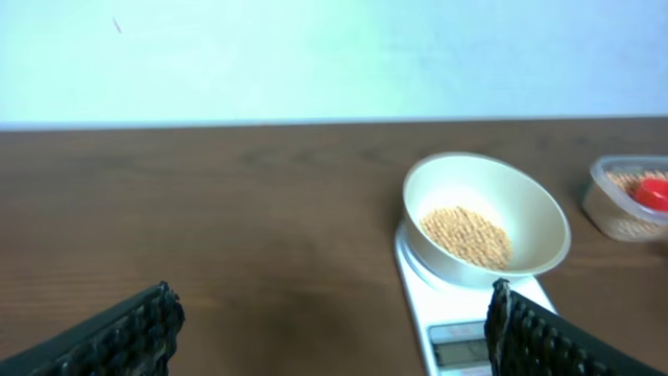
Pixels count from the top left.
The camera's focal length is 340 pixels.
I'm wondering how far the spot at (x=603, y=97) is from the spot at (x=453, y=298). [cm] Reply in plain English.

The spot at (x=453, y=298) and the spot at (x=603, y=97) are 65.1 centimeters apart.

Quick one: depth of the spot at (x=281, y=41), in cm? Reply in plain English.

The spot at (x=281, y=41) lies at roughly 50.5 centimeters from the camera.

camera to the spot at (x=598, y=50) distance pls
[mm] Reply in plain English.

In camera coordinates, the spot at (x=598, y=50) has a depth of 632 millimeters.

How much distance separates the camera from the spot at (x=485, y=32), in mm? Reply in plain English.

The spot at (x=485, y=32) sits 564 millimeters from the camera.

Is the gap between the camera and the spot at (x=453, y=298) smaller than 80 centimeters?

yep

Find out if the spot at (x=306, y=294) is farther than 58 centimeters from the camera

nope

